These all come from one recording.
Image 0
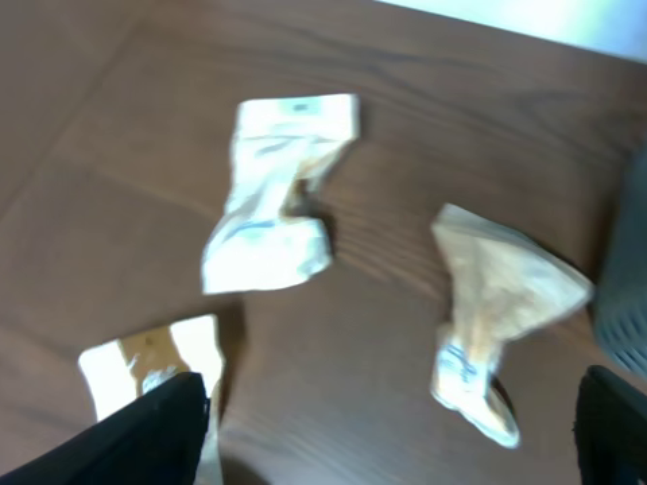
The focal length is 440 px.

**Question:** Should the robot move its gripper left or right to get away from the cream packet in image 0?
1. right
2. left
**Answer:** 2

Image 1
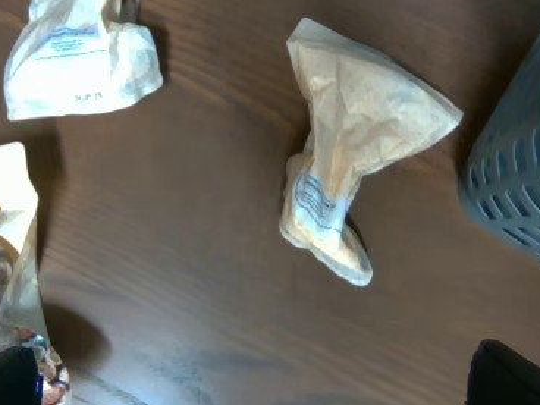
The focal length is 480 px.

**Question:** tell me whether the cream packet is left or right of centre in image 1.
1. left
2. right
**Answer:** 1

